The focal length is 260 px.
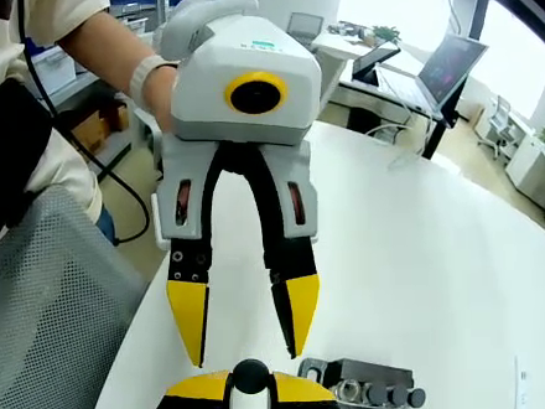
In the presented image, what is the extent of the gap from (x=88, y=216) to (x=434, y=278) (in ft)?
1.459

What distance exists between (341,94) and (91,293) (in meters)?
3.073

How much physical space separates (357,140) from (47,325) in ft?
2.061

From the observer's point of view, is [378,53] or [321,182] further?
[378,53]

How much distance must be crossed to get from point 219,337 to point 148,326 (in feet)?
0.258

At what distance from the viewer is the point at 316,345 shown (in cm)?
24.3

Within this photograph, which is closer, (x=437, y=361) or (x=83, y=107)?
(x=437, y=361)

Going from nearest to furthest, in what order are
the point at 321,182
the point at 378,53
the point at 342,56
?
the point at 321,182, the point at 378,53, the point at 342,56

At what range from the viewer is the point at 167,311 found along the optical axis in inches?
9.69

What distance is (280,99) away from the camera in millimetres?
119

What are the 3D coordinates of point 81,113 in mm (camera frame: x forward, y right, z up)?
(1221, -1121, 616)

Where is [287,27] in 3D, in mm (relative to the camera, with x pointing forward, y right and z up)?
(3149, 288, 2552)

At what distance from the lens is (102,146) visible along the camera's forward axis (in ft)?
4.631

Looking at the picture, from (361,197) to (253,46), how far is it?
0.362 m

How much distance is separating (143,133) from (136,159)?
66.8cm

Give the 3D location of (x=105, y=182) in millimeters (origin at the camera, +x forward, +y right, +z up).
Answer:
(1412, -1031, 175)

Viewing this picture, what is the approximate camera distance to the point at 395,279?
0.316 m

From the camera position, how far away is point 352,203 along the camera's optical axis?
408 millimetres

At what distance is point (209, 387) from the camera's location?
0.076 meters

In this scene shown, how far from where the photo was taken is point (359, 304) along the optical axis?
284 mm

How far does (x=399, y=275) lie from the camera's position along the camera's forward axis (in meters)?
0.321

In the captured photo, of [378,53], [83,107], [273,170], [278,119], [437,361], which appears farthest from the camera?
[83,107]

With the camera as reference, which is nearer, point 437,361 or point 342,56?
point 437,361
